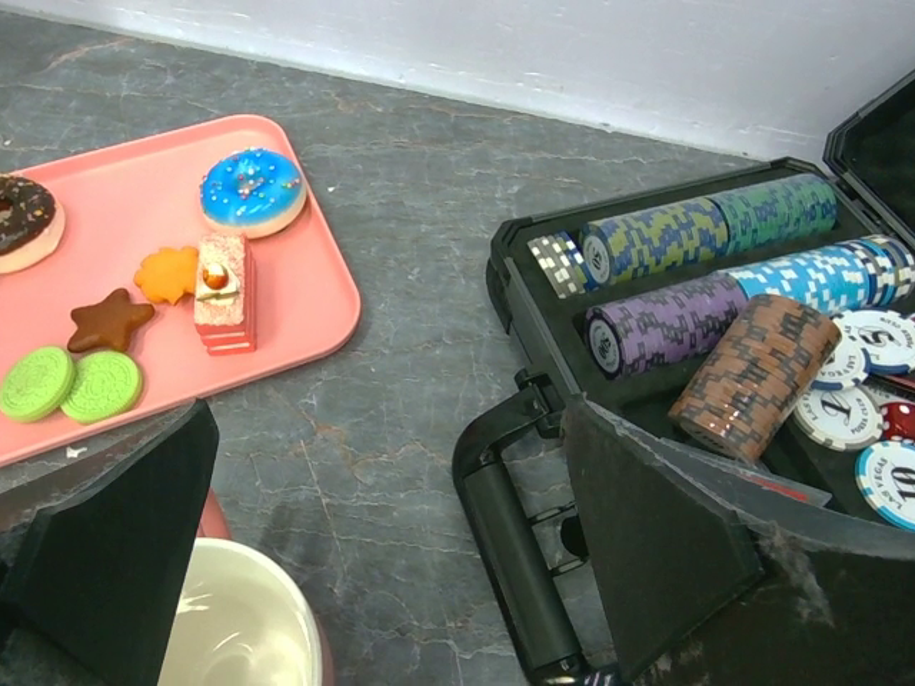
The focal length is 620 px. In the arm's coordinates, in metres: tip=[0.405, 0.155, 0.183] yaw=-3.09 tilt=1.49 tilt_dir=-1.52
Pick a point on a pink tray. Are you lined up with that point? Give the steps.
Pink tray: pixel (126, 186)
Going straight down, the gripper lands at: (389, 585)
Error right in the picture ≈ -0.185 m
Error up in the picture ≈ 0.265 m
Picture right, in the arm's axes = (cos(yaw), sin(yaw)) = (cos(-3.09), sin(-3.09)) = (-0.999, -0.052)
Picture up, in the arm's axes = (-sin(yaw), cos(yaw)) = (0.052, -0.999)
Move = error right · picture right + error up · picture up = -0.185 · (-0.999, -0.052) + 0.265 · (0.052, -0.999) = (0.199, -0.255) m
Target = tip + move = (0.405, 0.155) + (0.199, -0.255) = (0.604, -0.100) m
Length of the move = √(0.199² + (-0.255)²) = 0.323 m
Lined up (within 0.02 m)? 0.323 ≥ 0.02, so no
